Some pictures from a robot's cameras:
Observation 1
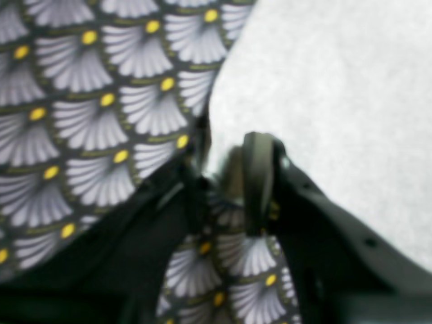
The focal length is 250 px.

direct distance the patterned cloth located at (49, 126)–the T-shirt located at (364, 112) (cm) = 15.0
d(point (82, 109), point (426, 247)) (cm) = 19.2
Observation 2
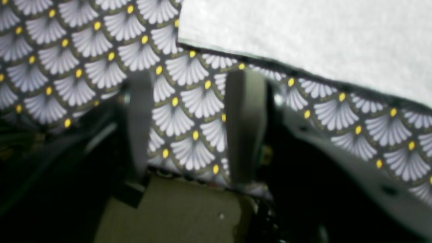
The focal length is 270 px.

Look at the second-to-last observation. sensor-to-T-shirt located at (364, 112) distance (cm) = 12.6
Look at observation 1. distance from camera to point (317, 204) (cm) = 7.2
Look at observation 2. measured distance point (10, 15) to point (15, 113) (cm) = 7.8
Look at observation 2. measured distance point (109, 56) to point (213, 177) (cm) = 12.3
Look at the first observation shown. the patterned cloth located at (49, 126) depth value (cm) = 10.6
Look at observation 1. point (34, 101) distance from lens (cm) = 10.5
